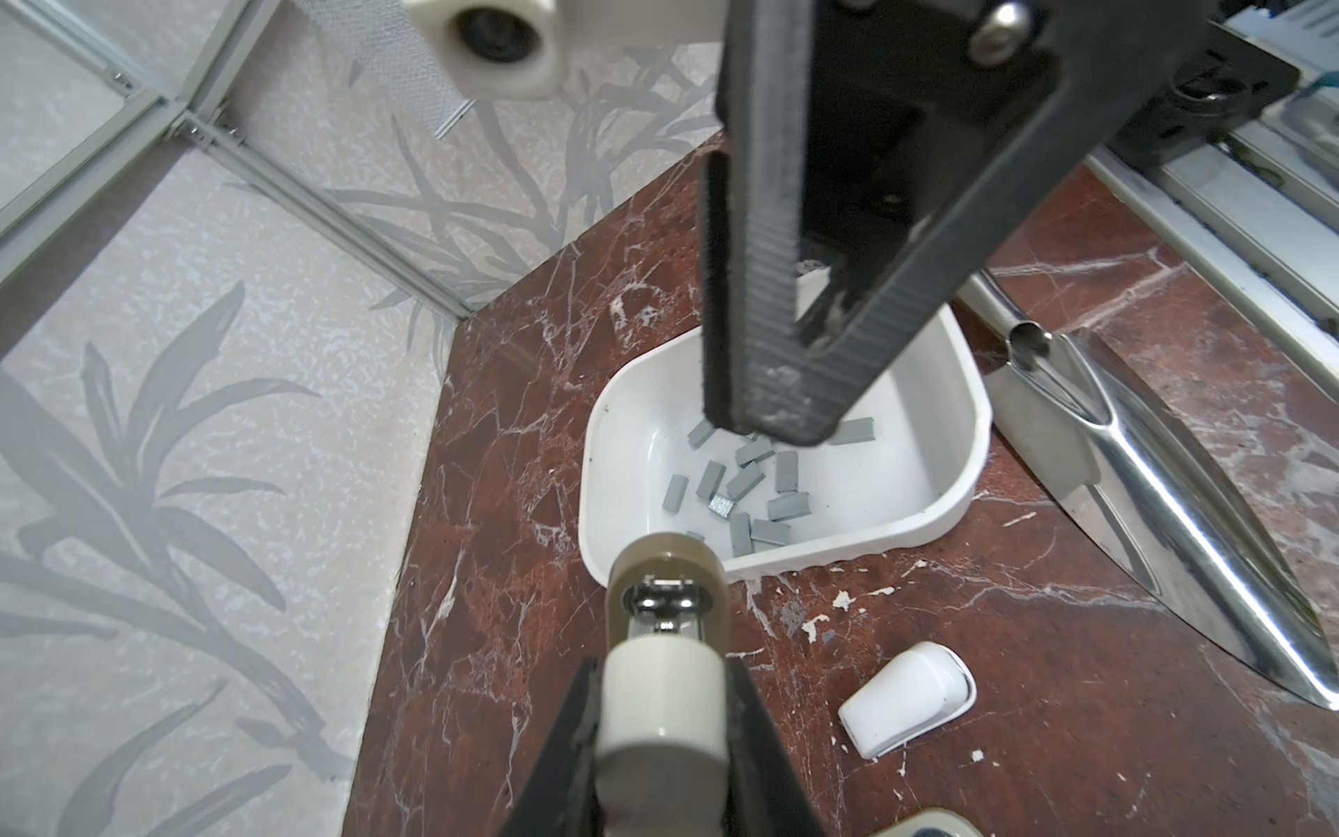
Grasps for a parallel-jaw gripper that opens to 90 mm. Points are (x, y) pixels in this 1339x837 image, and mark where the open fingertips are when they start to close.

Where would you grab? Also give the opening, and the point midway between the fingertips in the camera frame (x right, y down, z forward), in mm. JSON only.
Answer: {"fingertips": [[875, 650], [947, 762]], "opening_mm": 49, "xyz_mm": [117, 129, 227]}

